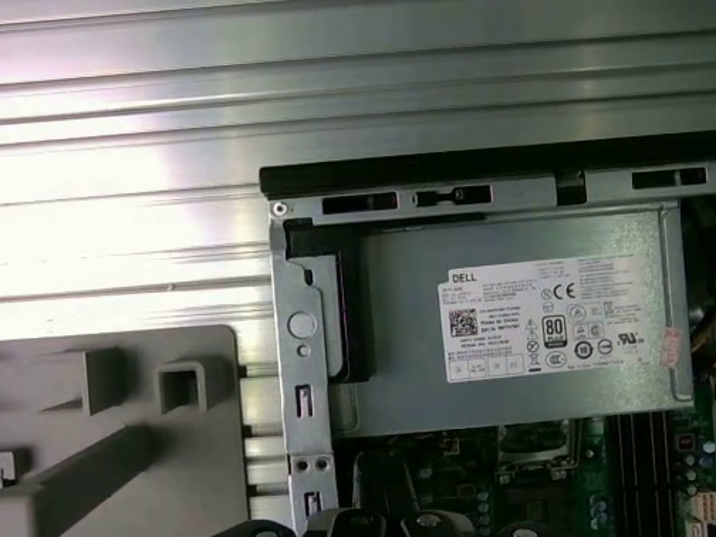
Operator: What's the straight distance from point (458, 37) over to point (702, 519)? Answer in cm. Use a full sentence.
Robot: The distance of point (458, 37) from point (702, 519) is about 33.9 cm.
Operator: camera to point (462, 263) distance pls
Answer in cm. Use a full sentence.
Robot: From where the picture was taken, point (462, 263) is about 21.2 cm away.
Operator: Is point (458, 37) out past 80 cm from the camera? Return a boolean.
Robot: False
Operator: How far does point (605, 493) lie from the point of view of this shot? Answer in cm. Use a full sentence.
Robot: The camera sees point (605, 493) at a depth of 34.6 cm.
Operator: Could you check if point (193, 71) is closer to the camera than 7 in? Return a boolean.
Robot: False
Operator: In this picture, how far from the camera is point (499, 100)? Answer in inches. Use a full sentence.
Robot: The z-distance from the camera to point (499, 100) is 14.6 in.
